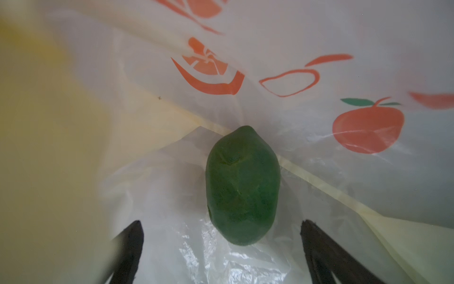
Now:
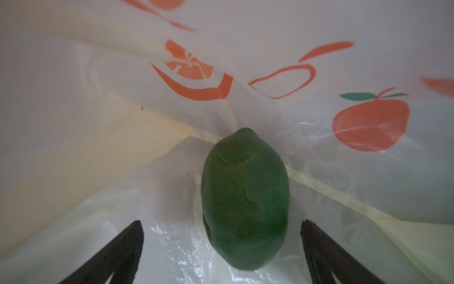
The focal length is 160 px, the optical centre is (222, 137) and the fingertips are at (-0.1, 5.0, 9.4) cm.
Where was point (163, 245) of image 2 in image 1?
[170, 219]
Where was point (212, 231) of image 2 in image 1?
[212, 213]
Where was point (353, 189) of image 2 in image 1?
[345, 185]
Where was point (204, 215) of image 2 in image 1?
[207, 199]
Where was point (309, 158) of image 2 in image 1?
[308, 154]
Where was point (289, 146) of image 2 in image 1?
[290, 142]
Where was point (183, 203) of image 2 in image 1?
[191, 187]
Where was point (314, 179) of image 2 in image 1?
[310, 174]
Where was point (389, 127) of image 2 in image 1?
[384, 133]
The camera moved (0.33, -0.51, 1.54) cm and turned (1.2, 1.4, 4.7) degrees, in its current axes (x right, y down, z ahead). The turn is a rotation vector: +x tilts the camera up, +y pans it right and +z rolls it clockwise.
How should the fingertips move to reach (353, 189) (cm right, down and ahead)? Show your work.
Match in image 1: (345, 185)
Lens distortion: small
Without the rotation = (345, 185) rotated by (-1.2, -1.4, -4.7) degrees = (343, 178)
Parallax in y = 178 − 189 = -11 px
Pixels from centre = 178 − 137 = 41 px
Depth = (focal length × move down − pixels from centre × move ahead) / parallax = (160 × (-0.51) − 41 × 1.54) / (-11) = (-81.6 − 63.14) / (-11) = -144.74 / (-11) = 13.2 cm
Right of the camera ≈ 11.0 cm
Down from the camera ≈ 4.1 cm
From the fingertips = (right, down, depth) − fingertips = (11.0, 4.1, 13.2) − (-0.1, 5.0, 9.4) = (11.1, -0.9, 3.8) cm
Between the fingers? no
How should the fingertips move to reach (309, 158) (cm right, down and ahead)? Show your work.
Match in image 1: (308, 154)
Lens distortion: small
Without the rotation = (308, 154) rotated by (-1.2, -1.4, -4.7) degrees = (304, 150)
Parallax in y = 150 − 158 = -8 px, too small to triangulate
Depth by eye ≈ 14.0 cm
Right of the camera = (x − centre x) × depth / focal length = (309 − 222) × 14.0 / 160 = 7.6 cm
Down from the camera = (y − centre y) × depth / focal length = (158 − 137) × 14.0 / 160 = 1.8 cm
From the fingertips = (right, down, depth) − fingertips = (7.6, 1.8, 14.0) − (-0.1, 5.0, 9.4) = (7.7, -3.2, 4.6) cm
Between the fingers? no
